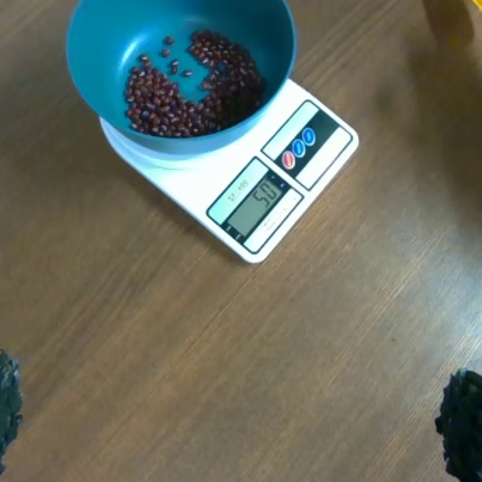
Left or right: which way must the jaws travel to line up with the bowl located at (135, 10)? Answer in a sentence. To center on the bowl located at (135, 10), the arm must translate left.
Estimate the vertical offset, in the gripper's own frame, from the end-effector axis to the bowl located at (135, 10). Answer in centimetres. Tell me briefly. Shift 7.0 centimetres up.
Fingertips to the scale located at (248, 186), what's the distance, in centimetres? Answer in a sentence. The scale located at (248, 186) sits 30.5 centimetres from the gripper's fingertips.
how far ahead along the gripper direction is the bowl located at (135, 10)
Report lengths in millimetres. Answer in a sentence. Along where the gripper points, the separation between its tips and the bowl located at (135, 10) is 356 millimetres.
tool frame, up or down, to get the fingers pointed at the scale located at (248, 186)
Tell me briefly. The gripper should go down.
